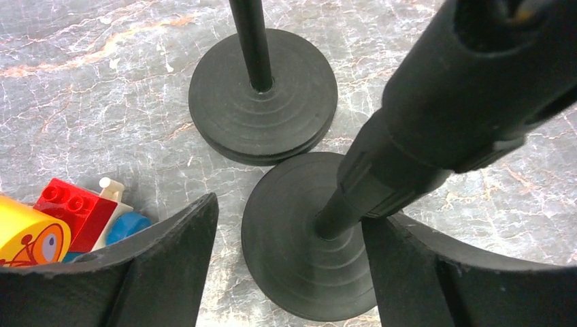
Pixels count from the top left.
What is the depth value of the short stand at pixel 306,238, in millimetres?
185 mm or so.
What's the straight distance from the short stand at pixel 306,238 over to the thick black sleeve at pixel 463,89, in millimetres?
154 mm
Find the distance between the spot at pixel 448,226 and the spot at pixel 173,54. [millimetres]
Best guess: 255 mm.
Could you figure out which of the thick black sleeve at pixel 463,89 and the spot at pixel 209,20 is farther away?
The spot at pixel 209,20 is farther.
